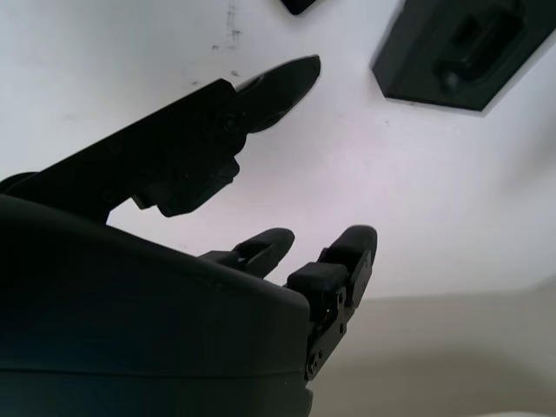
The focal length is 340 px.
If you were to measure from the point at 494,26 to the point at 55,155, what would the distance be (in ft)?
1.133

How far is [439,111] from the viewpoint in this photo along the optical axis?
31.1 cm

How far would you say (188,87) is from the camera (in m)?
0.256

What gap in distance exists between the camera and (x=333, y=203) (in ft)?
1.403

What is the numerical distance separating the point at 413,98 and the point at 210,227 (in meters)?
0.287

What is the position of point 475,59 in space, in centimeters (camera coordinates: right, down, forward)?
(12.6, -9.9, 22.4)

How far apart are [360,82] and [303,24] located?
70mm

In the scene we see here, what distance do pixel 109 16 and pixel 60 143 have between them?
0.422 ft

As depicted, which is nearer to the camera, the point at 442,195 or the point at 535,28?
the point at 535,28

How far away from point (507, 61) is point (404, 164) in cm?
15.8

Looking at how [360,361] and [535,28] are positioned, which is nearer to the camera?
[535,28]

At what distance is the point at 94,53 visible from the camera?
0.740 ft

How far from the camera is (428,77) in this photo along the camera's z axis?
0.229 metres

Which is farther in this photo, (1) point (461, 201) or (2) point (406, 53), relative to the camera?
(1) point (461, 201)

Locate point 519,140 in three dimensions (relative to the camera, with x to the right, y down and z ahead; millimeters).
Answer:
(248, -73, 359)

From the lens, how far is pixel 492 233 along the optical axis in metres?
0.557

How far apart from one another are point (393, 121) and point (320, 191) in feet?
0.395

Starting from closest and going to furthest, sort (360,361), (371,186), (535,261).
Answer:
(371,186) < (535,261) < (360,361)

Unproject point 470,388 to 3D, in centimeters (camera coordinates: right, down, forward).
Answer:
(53.0, 51.4, 96.9)

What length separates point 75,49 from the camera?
8.73 inches

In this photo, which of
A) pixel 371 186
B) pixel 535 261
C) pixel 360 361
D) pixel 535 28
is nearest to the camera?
pixel 535 28

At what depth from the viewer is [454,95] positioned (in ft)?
0.801

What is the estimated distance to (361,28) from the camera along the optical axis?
0.770 ft
